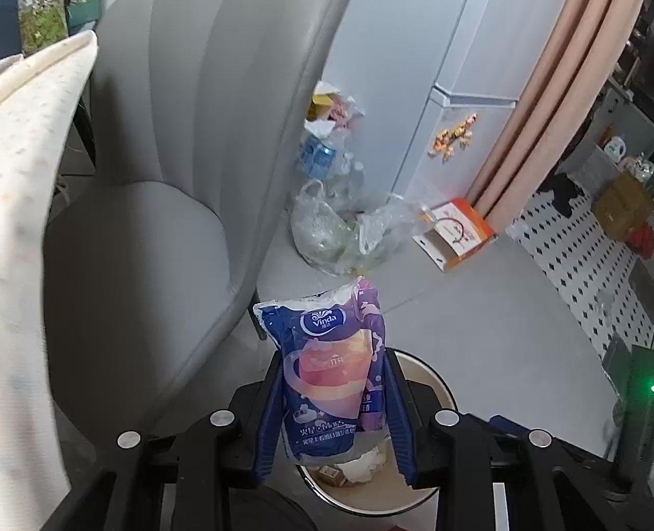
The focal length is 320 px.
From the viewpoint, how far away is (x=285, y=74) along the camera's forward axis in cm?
24.1

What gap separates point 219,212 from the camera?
488mm

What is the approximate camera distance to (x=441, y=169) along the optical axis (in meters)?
0.927

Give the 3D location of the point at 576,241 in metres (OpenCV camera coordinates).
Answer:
(1.437, -0.154, 1.415)

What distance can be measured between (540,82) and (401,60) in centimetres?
50.3

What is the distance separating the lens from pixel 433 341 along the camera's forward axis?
36.23 inches

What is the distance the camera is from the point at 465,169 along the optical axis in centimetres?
101.5

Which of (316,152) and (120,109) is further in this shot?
(316,152)

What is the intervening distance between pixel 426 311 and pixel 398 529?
66.4 centimetres

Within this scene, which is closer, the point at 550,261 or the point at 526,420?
the point at 526,420

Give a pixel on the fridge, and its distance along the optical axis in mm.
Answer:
(457, 52), 573 mm

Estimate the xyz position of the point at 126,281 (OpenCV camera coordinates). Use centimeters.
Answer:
(-29.7, 2.0, 40.4)

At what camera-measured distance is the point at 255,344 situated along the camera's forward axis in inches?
32.87

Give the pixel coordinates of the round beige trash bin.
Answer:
[429,377]

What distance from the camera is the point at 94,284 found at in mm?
389

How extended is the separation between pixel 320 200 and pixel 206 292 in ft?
1.670

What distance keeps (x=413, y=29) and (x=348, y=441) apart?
34.76 inches

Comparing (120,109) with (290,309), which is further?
(120,109)

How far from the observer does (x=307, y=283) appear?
96.4 cm
